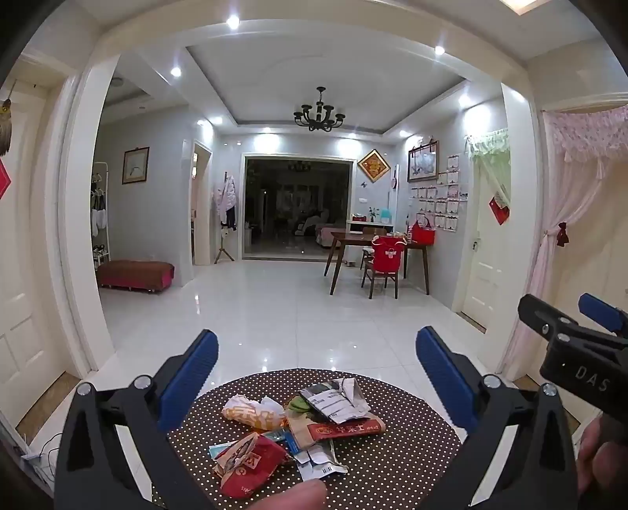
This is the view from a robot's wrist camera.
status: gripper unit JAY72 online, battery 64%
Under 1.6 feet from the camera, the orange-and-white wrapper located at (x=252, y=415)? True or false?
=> true
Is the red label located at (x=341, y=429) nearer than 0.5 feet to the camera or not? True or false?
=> false
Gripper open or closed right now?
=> Open, jaws wide apart
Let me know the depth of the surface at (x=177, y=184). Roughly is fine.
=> roughly 9 feet
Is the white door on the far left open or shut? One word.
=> Shut
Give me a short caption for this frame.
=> Crumpled wrappers on a polka-dot table
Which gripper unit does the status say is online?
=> JAY72
